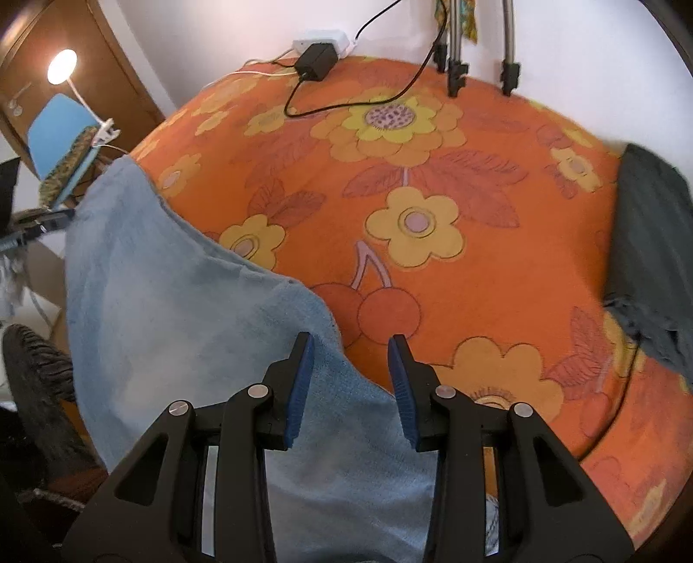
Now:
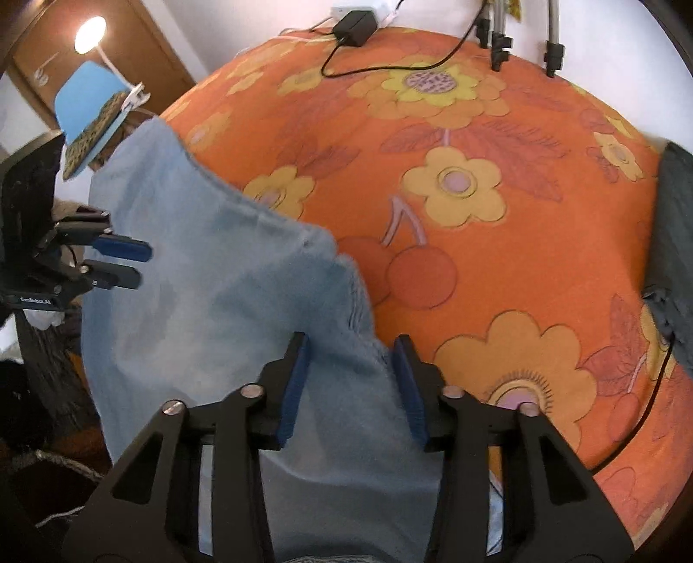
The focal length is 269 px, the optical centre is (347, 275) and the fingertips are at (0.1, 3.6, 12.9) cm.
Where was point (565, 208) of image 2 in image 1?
[522, 233]
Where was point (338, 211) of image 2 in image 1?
[309, 260]
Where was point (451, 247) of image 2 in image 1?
[414, 286]
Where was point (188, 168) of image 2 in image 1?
[162, 215]
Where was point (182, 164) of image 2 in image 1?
[157, 211]
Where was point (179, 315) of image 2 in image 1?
[169, 362]
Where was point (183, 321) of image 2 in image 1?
[174, 368]
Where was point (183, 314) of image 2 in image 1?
[173, 361]
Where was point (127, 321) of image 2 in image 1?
[119, 367]
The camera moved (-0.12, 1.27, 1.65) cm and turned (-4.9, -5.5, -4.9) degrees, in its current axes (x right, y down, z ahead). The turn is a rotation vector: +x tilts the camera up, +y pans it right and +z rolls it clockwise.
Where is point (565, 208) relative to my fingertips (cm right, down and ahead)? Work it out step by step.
Match in image 1: (522, 233)
Lens distortion: too large to triangulate
Estimated depth ~ 13.2 cm
Right of the camera ~ 14.7 cm
Down from the camera ~ -4.5 cm
From the fingertips = (right, down, depth) - fingertips = (14.7, -4.5, 13.2) - (0.1, 3.6, 12.9) = (14.6, -8.1, 0.3) cm
Between the fingers? no
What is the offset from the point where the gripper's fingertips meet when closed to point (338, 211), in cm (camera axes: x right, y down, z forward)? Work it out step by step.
Match in image 1: (309, 260)
Lens distortion: small
Corrected for the turn = (309, 260) rotated by (4.9, 5.5, 4.9) degrees = (337, 235)
Shift in y = 235 - 211 = 24 px
Pixels from centre = 235 - 275 = -40 px
Depth = (focal length * move down - pixels from centre * move ahead) / shift = (269 * 1.27 - (-40) * 1.65) / 24 = (341.63 - (-66)) / 24 = 407.63 / 24 = 17.0 cm
Right of the camera = (x - centre x) * depth / focal length = (338 - 347) * 17.0 / 269 = -0.6 cm
Down from the camera = (y - centre y) * depth / focal length = (211 - 275) * 17.0 / 269 = -4.0 cm
From the fingertips = (right, down, depth) - fingertips = (-0.6, -4.0, 17.0) - (0.1, 3.6, 12.9) = (-0.7, -7.6, 4.1) cm
Between the fingers? no
